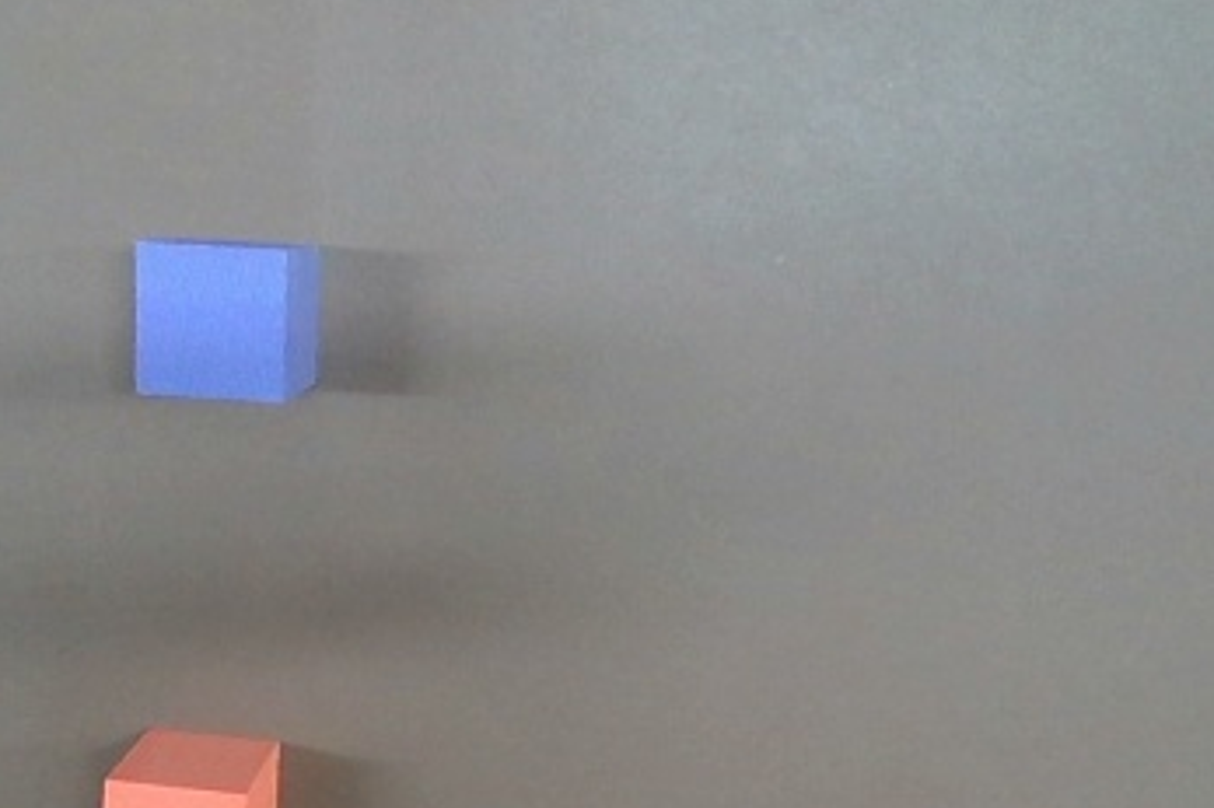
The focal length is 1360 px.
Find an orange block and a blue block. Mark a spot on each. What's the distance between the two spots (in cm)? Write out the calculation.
Orange block: pixel (190, 799), depth: about 56.8 cm
Blue block: pixel (229, 309), depth: about 52.0 cm
Difference across the image: about 20.1 cm
Depth difference = 56.8 - 52.0 = 4.8 cm
Distance = sqrt(difference across the image^2 + depth difference^2) = sqrt(20.1^2 + 4.8^2) = 20.7 cm
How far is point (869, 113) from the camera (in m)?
0.548
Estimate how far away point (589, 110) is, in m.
0.555
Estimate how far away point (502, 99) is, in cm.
55.6
